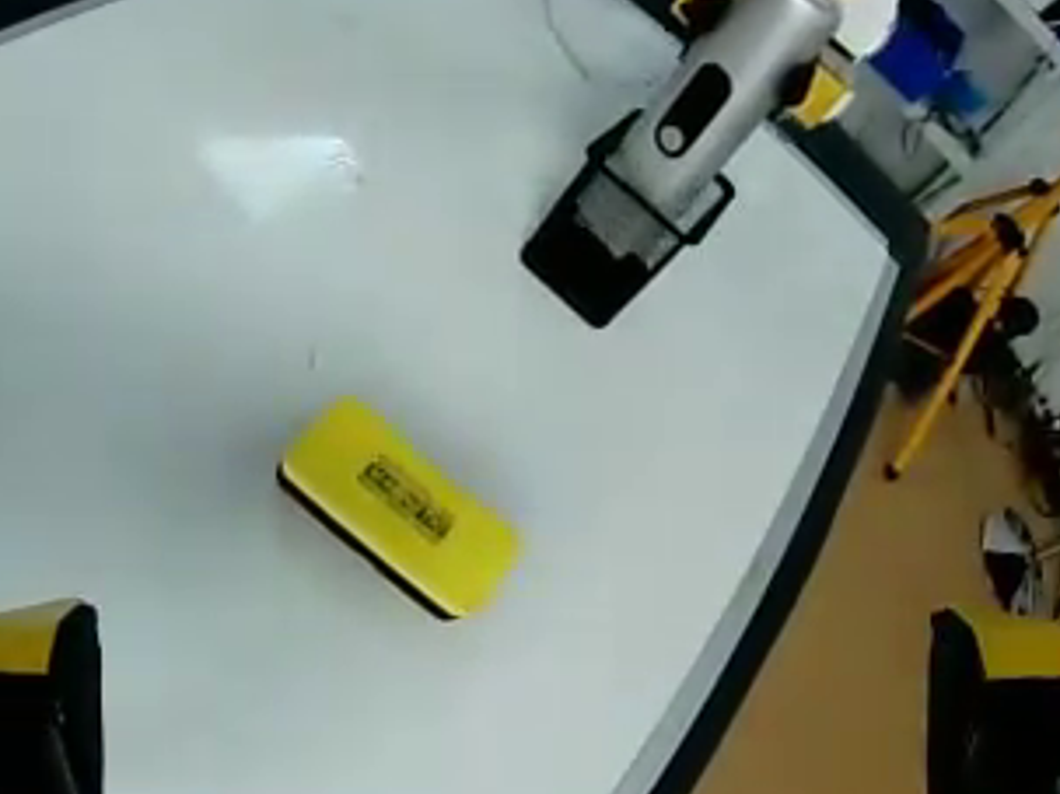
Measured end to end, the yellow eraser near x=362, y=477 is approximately 0.108 metres.
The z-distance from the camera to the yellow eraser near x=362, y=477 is 0.312 metres.
